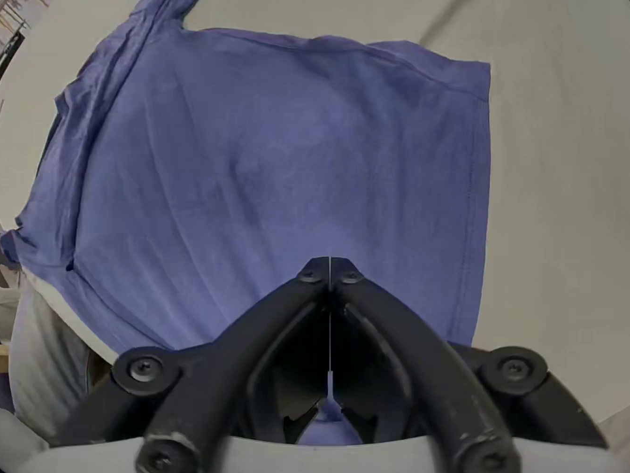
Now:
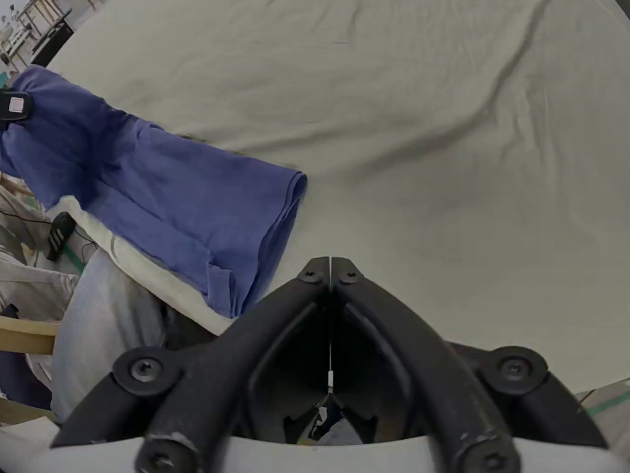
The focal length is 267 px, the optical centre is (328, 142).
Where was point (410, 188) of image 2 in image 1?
[262, 213]
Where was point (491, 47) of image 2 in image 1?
[412, 0]
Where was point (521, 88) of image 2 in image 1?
[452, 51]
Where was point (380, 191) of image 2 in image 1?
[225, 217]
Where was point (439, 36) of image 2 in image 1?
out of view
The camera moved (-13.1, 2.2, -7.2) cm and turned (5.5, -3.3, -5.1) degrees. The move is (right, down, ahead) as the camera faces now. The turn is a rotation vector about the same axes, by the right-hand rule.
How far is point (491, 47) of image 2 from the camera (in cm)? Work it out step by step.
Match in image 1: (412, 0)
Lens distortion: too large to triangulate
Estimated depth ≈ 36.1 cm
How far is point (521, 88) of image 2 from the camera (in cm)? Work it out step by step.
Match in image 1: (452, 51)
Lens distortion: too large to triangulate
Estimated depth ≈ 31.5 cm
